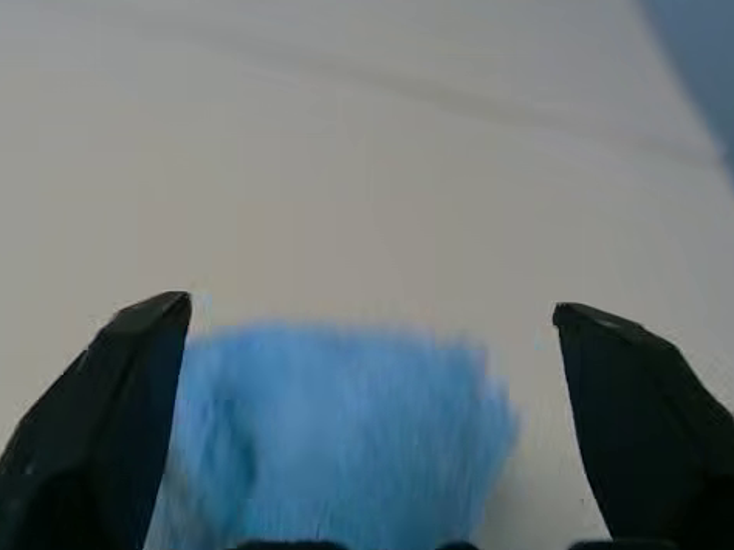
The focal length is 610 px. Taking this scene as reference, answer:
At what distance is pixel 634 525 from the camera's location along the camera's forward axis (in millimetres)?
92

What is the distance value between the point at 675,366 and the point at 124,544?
0.08 meters

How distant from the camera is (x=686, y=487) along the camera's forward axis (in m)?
0.08

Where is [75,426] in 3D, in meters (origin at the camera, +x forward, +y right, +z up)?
(0.076, -0.038, -0.020)

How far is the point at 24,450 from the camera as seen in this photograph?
0.07m

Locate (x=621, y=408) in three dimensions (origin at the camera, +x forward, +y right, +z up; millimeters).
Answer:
(99, 40, -21)

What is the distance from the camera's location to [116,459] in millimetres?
79

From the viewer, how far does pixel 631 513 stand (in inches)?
3.68

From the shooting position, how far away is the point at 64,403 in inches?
3.14

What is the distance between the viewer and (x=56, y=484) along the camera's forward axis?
69 mm

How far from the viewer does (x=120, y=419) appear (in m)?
0.08
